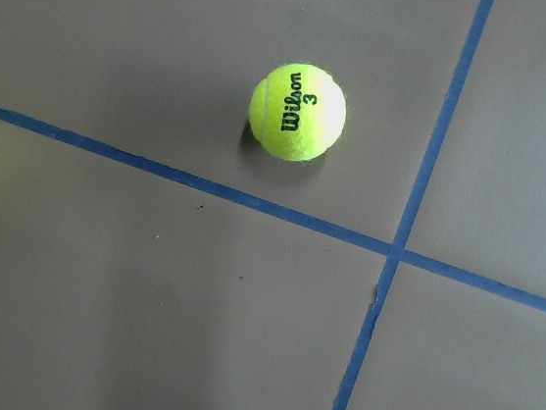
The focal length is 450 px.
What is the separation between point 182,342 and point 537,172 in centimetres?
31.3

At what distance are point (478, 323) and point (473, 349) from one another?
0.022 m

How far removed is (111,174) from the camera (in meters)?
0.357

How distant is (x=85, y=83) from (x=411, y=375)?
34.8 cm

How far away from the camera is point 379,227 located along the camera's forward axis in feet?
1.189

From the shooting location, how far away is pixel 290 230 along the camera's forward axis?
1.186ft

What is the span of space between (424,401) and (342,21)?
31.0 cm

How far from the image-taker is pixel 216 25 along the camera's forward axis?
35.5cm

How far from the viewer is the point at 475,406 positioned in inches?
14.53

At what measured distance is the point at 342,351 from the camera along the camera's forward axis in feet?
1.199

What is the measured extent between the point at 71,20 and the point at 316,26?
7.65 inches

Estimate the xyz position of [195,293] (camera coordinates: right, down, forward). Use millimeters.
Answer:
(-62, 71, 362)

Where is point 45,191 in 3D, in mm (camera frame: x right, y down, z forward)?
(-181, -11, 357)

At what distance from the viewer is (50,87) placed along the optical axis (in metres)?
0.354

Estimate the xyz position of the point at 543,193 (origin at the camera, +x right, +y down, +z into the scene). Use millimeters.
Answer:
(214, -9, 364)

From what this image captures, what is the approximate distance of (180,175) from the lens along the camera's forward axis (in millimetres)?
358

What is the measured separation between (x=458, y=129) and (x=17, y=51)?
1.166 feet

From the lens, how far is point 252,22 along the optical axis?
1.167ft
